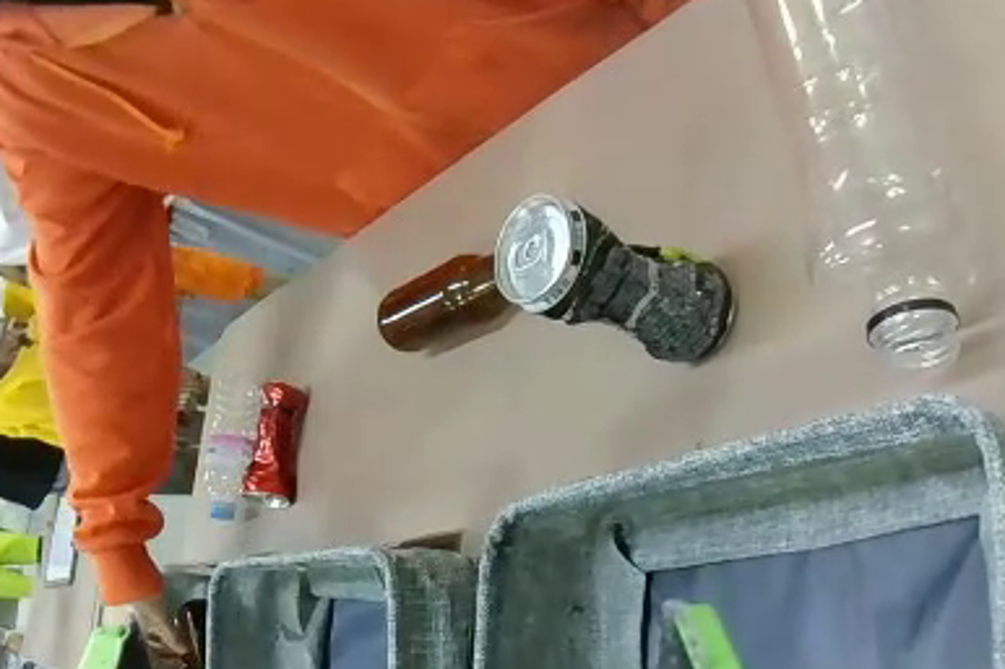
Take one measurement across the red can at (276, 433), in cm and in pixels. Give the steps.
Real span ≈ 12.2 cm
Edge pixels: (268, 500), (283, 384)
Apparent span = √((283 - 268)² + (500 - 384)²) = 117 px
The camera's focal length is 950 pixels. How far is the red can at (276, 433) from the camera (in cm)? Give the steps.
Depth = focal length × real span / apparent span = 950 × 12.2 / 117 = 99.1 cm
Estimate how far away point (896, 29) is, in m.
0.38
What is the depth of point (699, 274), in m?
0.48
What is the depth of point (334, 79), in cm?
75.2
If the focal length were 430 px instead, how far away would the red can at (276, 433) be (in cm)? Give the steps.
Depth = focal length × real span / apparent span = 430 × 12.2 / 117 = 44.8 cm
